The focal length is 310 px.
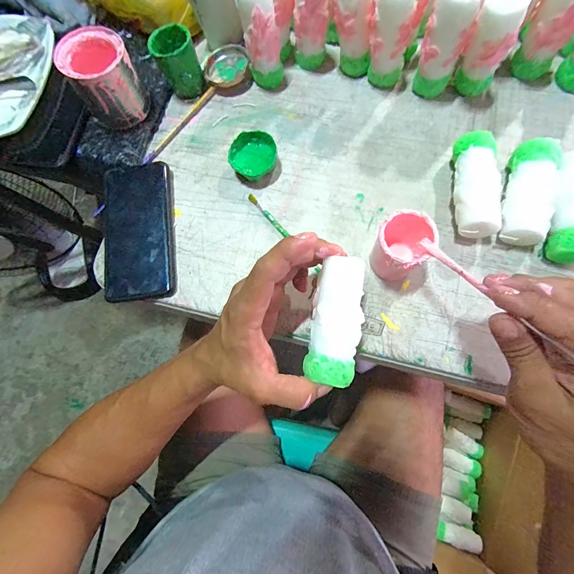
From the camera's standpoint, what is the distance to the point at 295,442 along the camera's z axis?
0.598 m

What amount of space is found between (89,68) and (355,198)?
1.126 feet

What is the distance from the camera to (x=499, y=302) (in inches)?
8.33

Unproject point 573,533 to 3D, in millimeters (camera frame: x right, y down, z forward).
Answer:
(234, 201, 252)

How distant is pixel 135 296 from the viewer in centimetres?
34.3

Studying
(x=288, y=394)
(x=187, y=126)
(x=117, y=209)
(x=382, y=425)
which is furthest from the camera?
(x=382, y=425)

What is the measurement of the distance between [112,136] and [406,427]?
576mm

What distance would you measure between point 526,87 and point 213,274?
0.443 m

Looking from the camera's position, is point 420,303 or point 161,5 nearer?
point 420,303

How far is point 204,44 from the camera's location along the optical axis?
1.441 ft

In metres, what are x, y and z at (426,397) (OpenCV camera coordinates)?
(0.217, 0.172, 0.483)

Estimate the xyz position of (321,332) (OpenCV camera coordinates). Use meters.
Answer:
(0.028, 0.037, 0.250)

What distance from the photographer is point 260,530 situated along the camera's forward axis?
0.287 metres

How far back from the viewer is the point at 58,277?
3.711 ft

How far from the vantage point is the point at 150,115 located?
0.397m

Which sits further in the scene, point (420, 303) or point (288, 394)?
point (420, 303)

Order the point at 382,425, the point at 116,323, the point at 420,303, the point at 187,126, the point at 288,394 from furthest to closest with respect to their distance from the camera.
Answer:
the point at 116,323
the point at 382,425
the point at 187,126
the point at 420,303
the point at 288,394

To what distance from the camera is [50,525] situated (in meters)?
0.273

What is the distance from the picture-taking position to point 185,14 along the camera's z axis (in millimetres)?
401

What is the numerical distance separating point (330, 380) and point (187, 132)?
1.147ft

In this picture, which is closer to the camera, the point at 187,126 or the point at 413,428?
the point at 187,126

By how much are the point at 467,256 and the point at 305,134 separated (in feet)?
0.774

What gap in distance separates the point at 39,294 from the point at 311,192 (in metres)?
1.268
